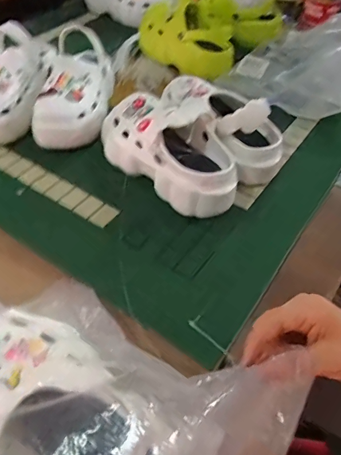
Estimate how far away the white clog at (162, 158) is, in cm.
61.9
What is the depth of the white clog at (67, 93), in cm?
71.0
